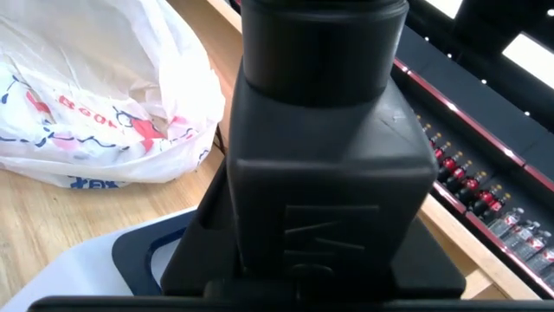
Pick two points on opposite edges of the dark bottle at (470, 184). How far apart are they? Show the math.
True size ~ 19.3 cm
Edge pixels: (461, 201), (476, 174)
Size in the image = sqrt((476 - 461)**2 + (201 - 174)**2) = 31 px
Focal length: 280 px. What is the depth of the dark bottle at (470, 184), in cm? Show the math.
Distance from the camera = focal length * true size / size in the image = 280 * 19.3 / 31 = 174.3 cm
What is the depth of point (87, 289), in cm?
9.5
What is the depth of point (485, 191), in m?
1.673
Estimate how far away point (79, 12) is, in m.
0.329
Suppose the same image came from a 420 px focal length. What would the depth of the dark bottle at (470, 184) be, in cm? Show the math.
Distance from the camera = focal length * true size / size in the image = 420 * 19.3 / 31 = 261.5 cm
